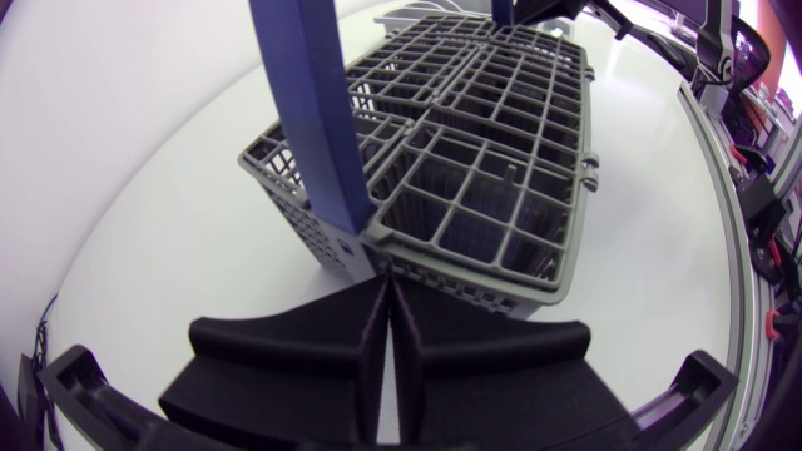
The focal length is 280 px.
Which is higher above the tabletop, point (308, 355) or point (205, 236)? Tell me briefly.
It's point (308, 355).
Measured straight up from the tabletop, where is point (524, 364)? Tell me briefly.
Its height is 14.7 cm.
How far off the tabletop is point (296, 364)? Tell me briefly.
It's 15.3 cm up.
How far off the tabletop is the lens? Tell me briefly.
The camera is at 19.3 cm.
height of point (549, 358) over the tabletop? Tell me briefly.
It's 14.7 cm up.
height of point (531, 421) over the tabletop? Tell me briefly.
Its height is 15.1 cm.
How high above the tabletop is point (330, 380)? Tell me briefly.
Its height is 15.0 cm.
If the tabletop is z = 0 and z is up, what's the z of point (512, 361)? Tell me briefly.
It's 14.8 cm up.
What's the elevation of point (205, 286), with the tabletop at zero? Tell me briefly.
Its height is 0.0 cm.
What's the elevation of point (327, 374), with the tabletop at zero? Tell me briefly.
Its height is 15.1 cm.
